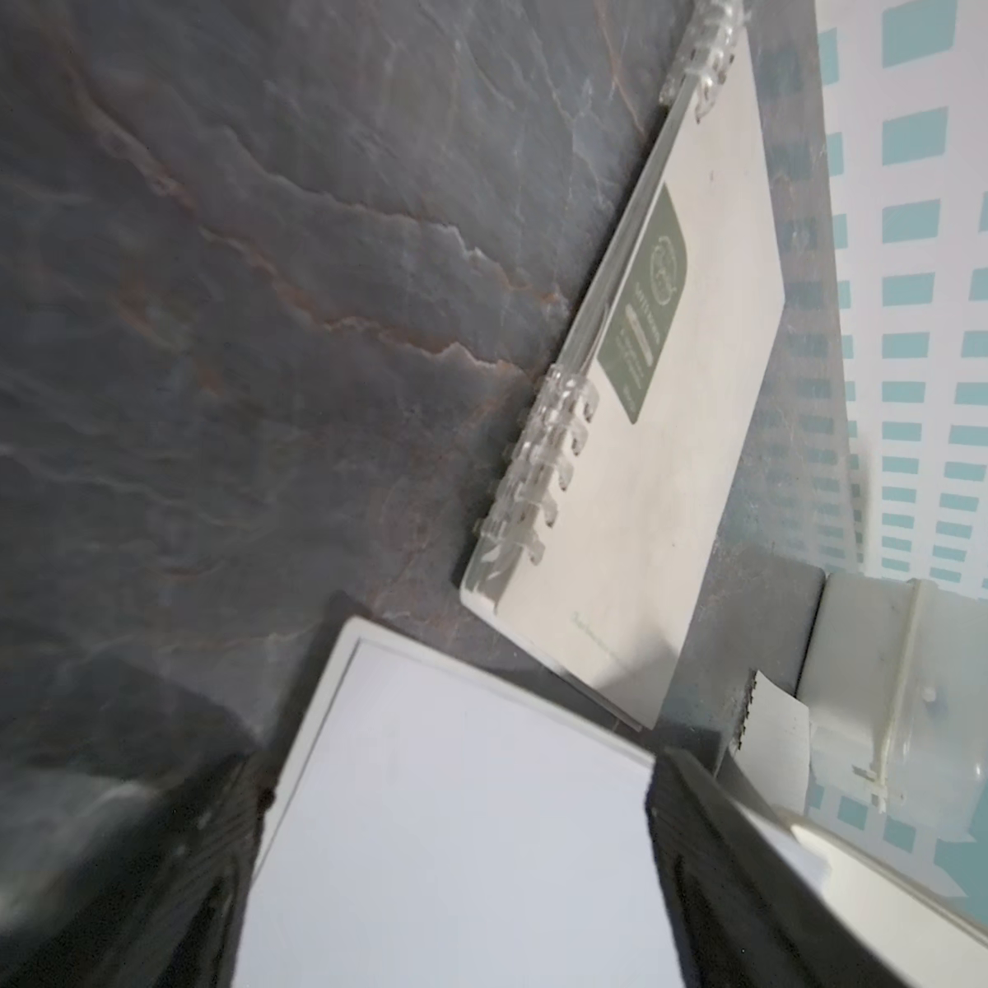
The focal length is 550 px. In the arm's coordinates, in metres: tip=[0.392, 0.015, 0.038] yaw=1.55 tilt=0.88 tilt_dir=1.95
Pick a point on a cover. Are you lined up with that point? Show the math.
Cover: pixel (456, 813)
Where the gripper would land if lowered straight down: (346, 728)
Error right in the picture ~ 0.030 m
Error up in the picture ~ -0.034 m
Picture right, in the arm's axes = (cos(yaw), sin(yaw)) = (cos(1.55), sin(1.55)) = (0.021, 1.000)
Picture up, in the arm's axes = (-sin(yaw), cos(yaw)) = (-1.000, 0.021)
Move = error right * picture right + error up * picture up = 0.030 * (0.021, 1.000) + (-0.034) * (-1.000, 0.021) = (0.035, 0.029) m
Goal = tip + move = (0.392, 0.015) + (0.035, 0.029) = (0.427, 0.044) m
Distance to move = sqrt(0.035**2 + 0.029**2) = 0.045 m
Lined up (within 0.02 m)? 0.045 >= 0.02, so no
